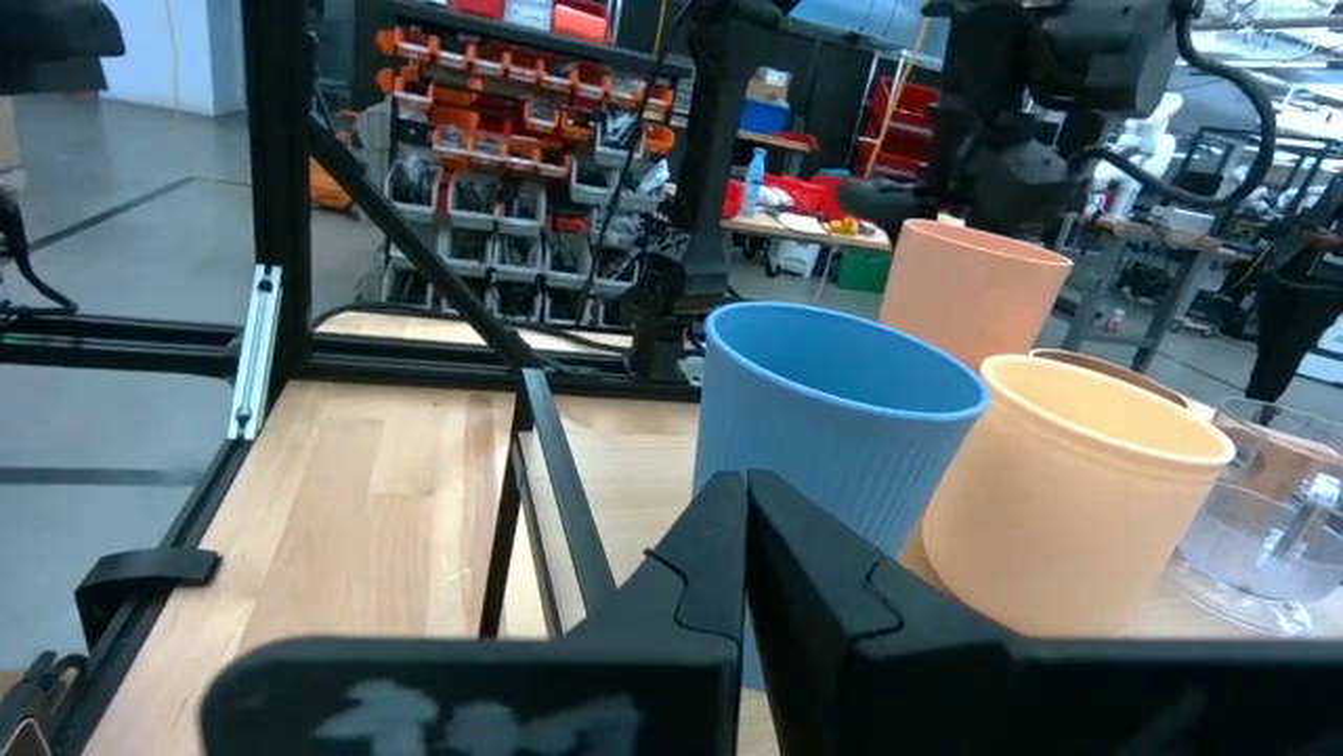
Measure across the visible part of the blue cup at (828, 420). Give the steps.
Actual span ≈ 6.6 cm
Edge pixels: (706, 380), (949, 460)
Span in pixels = √((949 − 706)² + (460 − 380)²) = 256 px
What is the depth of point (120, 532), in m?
1.562
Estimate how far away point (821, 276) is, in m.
4.649
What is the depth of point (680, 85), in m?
2.167
